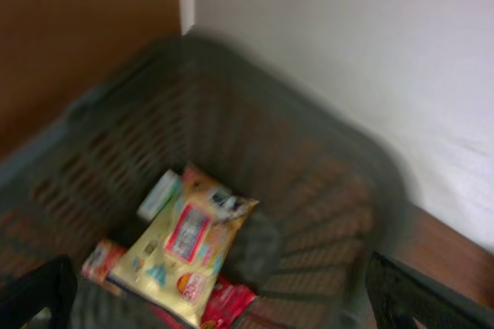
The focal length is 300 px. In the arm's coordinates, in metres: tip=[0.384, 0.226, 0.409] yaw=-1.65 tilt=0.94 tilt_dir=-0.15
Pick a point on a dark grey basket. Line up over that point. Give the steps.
Dark grey basket: pixel (192, 106)
Where the gripper would land: (196, 308)
Error right in the image ≈ -0.020 m
Error up in the image ≈ 0.234 m
Image right, in the arm's axes = (cos(yaw), sin(yaw)) = (cos(-1.65), sin(-1.65)) = (-0.079, -0.997)
Image up, in the arm's axes = (-sin(yaw), cos(yaw)) = (0.997, -0.079)
Move = error right × image right + error up × image up = -0.020 × (-0.079, -0.997) + 0.234 × (0.997, -0.079) = (0.235, 0.001) m
Target = tip + move = (0.384, 0.226) + (0.235, 0.001) = (0.619, 0.227) m
Distance to move = √(0.235² + 0.001²) = 0.235 m
Lined up before moving (within 0.02 m)? 0.235 ≥ 0.02, so no
